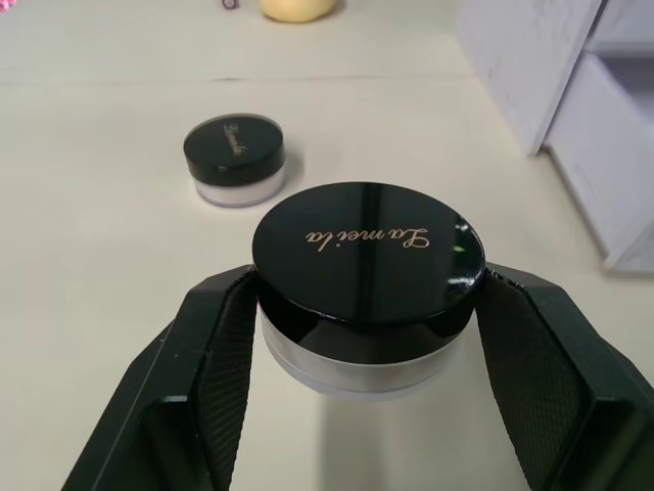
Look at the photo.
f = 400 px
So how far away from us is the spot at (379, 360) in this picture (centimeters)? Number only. 8
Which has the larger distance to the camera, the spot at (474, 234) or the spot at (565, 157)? spot at (565, 157)
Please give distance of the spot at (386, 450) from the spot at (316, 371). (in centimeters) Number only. 8
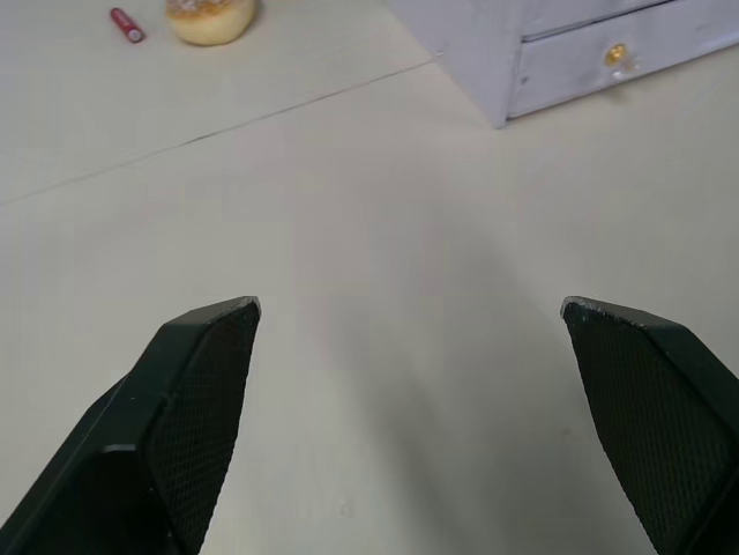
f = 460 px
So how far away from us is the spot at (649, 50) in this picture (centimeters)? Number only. 30
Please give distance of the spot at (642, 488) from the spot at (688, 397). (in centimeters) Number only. 2
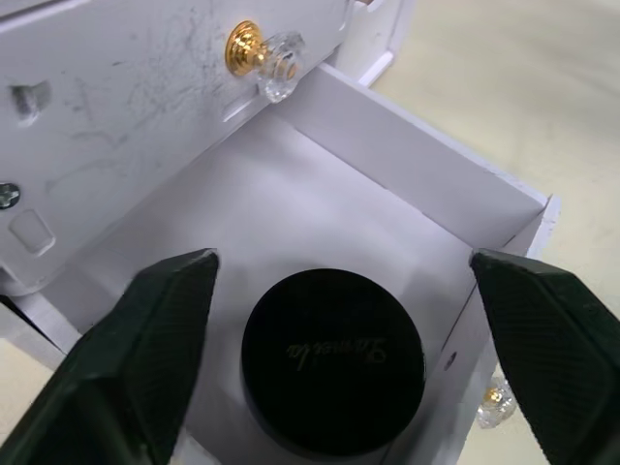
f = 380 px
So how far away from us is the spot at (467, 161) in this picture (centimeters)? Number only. 15
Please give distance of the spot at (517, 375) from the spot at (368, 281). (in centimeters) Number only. 4
